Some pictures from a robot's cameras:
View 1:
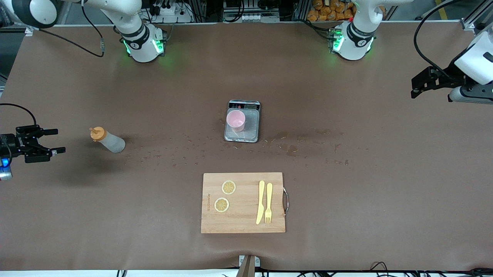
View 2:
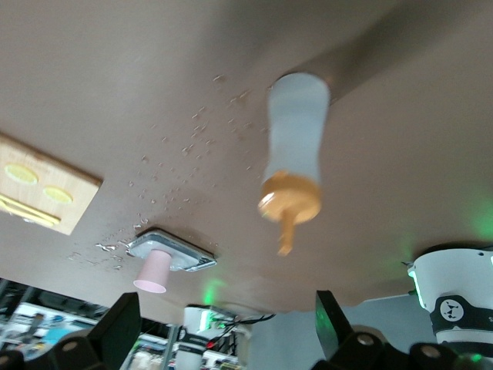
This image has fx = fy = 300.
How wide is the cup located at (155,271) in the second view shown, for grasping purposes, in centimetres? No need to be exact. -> 6 cm
